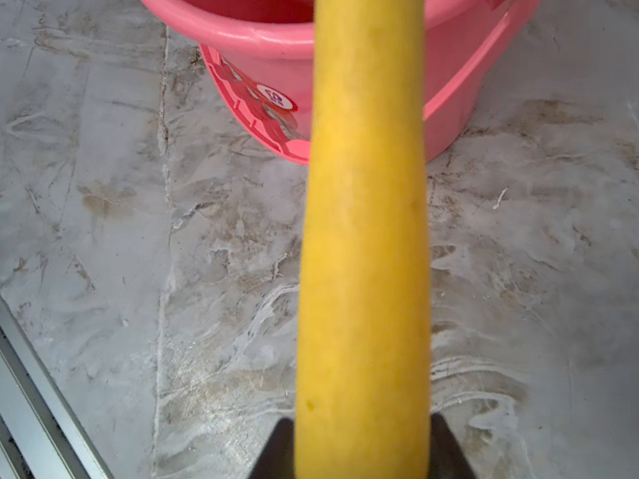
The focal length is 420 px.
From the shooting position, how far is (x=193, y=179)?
35.7 cm

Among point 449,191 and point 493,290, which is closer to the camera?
point 493,290

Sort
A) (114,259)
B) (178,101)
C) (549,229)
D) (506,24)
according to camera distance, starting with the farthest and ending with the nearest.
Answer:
1. (178,101)
2. (114,259)
3. (549,229)
4. (506,24)

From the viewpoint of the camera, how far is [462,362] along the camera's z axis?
269 millimetres

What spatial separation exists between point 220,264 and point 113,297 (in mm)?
88

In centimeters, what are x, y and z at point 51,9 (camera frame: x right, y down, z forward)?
(-28.3, -23.1, 45.9)

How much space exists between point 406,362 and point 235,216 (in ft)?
0.941

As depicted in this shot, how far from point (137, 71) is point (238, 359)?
10.72 inches

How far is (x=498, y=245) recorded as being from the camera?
0.280m

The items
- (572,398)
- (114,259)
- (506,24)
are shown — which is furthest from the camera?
(114,259)

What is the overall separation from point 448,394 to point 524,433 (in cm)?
4.7

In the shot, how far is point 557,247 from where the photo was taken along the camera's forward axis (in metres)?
0.269

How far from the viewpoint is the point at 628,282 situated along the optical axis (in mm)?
253

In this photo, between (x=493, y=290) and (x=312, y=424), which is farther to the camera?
(x=493, y=290)

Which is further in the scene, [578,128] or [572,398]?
[578,128]

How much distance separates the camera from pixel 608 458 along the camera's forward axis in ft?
0.773

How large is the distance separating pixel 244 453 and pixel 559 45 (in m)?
0.362

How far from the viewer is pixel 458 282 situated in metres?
0.281

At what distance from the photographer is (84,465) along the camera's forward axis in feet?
1.045

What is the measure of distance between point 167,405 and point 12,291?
0.170 meters

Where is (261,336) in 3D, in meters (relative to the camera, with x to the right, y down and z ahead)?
(-0.039, 0.062, 0.308)

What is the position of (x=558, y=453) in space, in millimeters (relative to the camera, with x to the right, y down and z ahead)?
(141, 116, 243)

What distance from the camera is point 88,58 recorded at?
1.396ft
